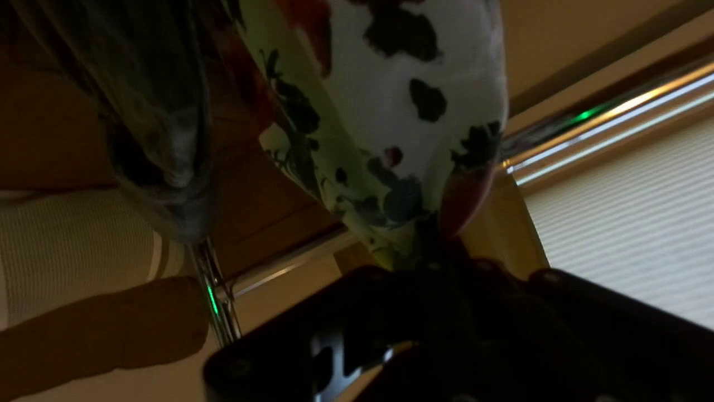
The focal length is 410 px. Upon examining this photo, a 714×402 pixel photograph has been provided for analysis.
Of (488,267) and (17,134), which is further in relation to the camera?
(17,134)

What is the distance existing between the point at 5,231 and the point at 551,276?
1.080m

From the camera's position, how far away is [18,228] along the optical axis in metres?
0.870

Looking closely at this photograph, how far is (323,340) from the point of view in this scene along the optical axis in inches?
3.81

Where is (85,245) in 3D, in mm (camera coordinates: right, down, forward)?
(-641, 99, 954)

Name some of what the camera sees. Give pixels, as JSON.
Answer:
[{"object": "chrome bar", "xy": [608, 114]}, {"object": "grey cloth", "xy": [161, 111]}]

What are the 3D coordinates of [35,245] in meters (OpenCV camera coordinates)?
(-0.701, 0.092, 0.886)

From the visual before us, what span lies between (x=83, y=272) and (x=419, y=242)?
1.063 meters

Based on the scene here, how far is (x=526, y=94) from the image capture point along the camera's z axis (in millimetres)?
1072

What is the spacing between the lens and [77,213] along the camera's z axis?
3.155ft

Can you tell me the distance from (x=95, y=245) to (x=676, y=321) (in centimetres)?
112.2

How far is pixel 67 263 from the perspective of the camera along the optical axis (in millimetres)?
929

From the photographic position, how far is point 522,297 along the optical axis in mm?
104

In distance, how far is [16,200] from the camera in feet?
2.919

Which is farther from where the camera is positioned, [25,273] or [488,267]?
[25,273]

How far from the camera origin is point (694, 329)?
3.90 inches

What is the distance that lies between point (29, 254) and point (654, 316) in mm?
1101
